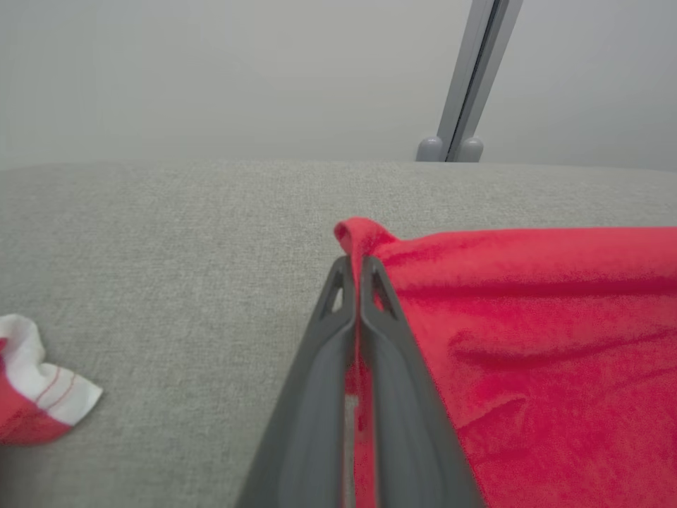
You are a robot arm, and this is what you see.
The spot at (x=163, y=397) or the spot at (x=482, y=177): which one is farther away from the camera? Answer in JSON. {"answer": "spot at (x=482, y=177)"}
The spot at (x=238, y=154) or the spot at (x=61, y=218): which one is farther away from the camera? Answer in JSON. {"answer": "spot at (x=238, y=154)"}
The spot at (x=53, y=274) or the spot at (x=165, y=68): which one is farther away from the camera? Answer in JSON. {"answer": "spot at (x=165, y=68)"}
How far does the spot at (x=274, y=353) lie from the point of view of this shot? I need it in metres. Answer in JSON. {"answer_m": 0.154}
Could you tell me how far apart the spot at (x=165, y=68) and the spot at (x=61, y=218) really are? I need it in metres. Answer in JSON. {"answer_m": 0.328}
